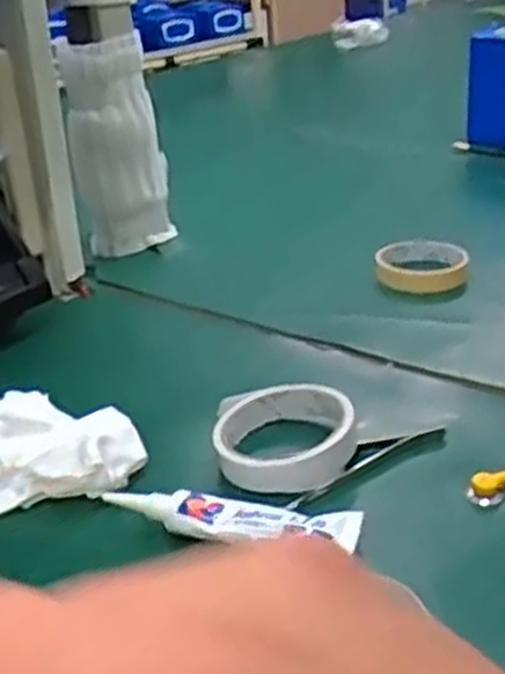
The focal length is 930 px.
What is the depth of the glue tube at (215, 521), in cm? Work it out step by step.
Edge pixels: (100, 498), (362, 531)
Real size ≈ 14.8 cm
Size in pixels = sqrt((362 - 100)^2 + (531 - 498)^2) = 264 px
Depth = focal length * real size / size in pixels = 930 * 14.8 / 264 = 52.1 cm
